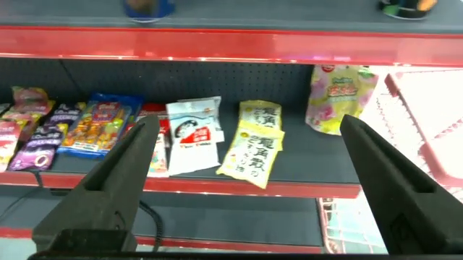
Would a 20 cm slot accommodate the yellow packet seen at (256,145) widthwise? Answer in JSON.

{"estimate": true}

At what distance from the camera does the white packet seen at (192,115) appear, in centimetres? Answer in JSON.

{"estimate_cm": 71}

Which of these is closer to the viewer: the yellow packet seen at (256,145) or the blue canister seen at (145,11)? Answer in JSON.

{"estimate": "blue canister"}

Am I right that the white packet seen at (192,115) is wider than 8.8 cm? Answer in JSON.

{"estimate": true}

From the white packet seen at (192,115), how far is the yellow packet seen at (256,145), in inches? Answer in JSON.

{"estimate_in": 8}

